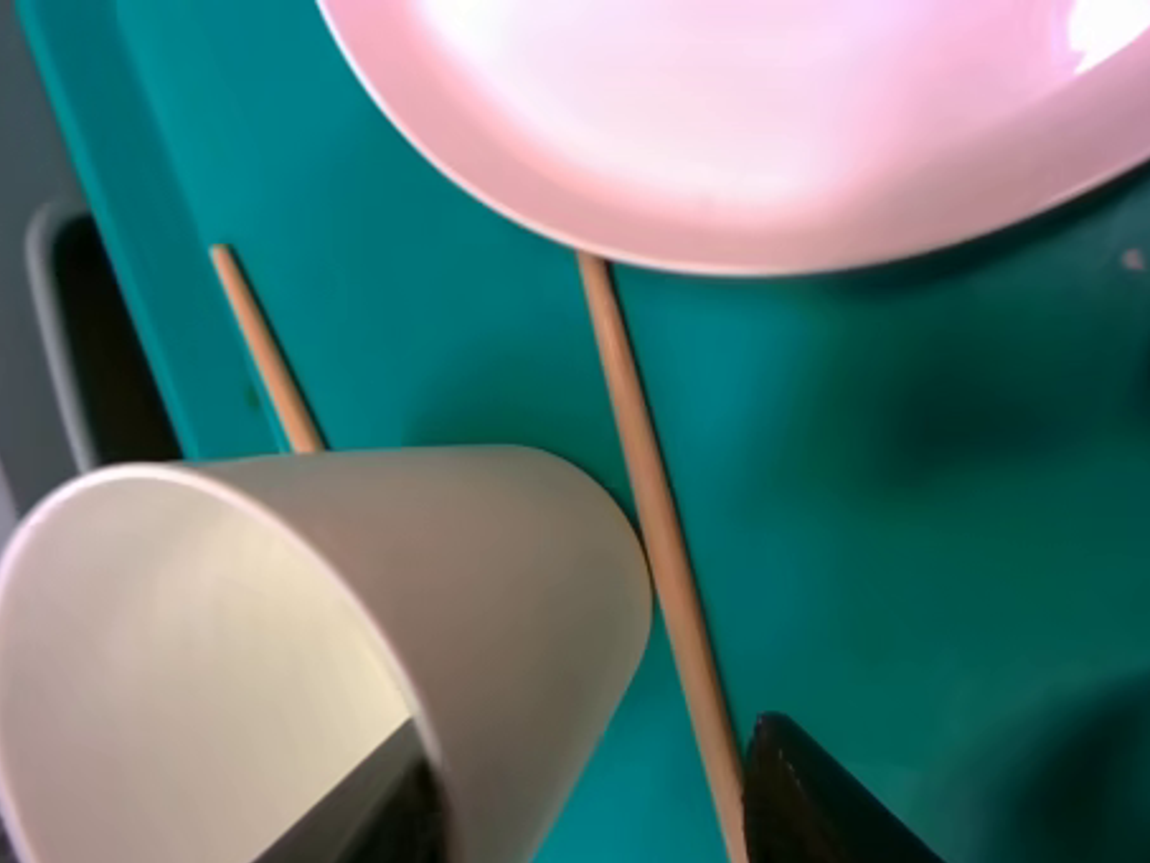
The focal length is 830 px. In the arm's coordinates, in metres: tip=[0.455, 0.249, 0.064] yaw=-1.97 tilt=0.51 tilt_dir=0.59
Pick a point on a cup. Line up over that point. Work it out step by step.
Cup: pixel (364, 579)
Where the gripper would land: (743, 594)
Error right in the image ~ -0.016 m
Error up in the image ~ 0.023 m
Image right, in the arm's axes = (cos(yaw), sin(yaw)) = (cos(-1.97), sin(-1.97)) = (-0.389, -0.921)
Image up, in the arm's axes = (-sin(yaw), cos(yaw)) = (0.921, -0.389)
Move = error right * image right + error up * image up = -0.016 * (-0.389, -0.921) + 0.023 * (0.921, -0.389) = (0.027, 0.006) m
Target = tip + move = (0.455, 0.249) + (0.027, 0.006) = (0.482, 0.255) m
Distance to move = sqrt(0.027**2 + 0.006**2) = 0.028 m
Already lined up (within 0.02 m)? 0.028 >= 0.02, so no
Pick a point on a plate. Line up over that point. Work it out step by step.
Plate: pixel (747, 138)
Where the gripper would land: (743, 594)
Error right in the image ~ 0.001 m
Error up in the image ~ 0.078 m
Image right, in the arm's axes = (cos(yaw), sin(yaw)) = (cos(-1.97), sin(-1.97)) = (-0.389, -0.921)
Image up, in the arm's axes = (-sin(yaw), cos(yaw)) = (0.921, -0.389)
Move = error right * image right + error up * image up = 0.001 * (-0.389, -0.921) + 0.078 * (0.921, -0.389) = (0.071, -0.031) m
Target = tip + move = (0.455, 0.249) + (0.071, -0.031) = (0.526, 0.218) m
Distance to move = sqrt(0.071**2 + (-0.031)**2) = 0.077 m
Already lined up (within 0.02 m)? 0.077 >= 0.02, so no
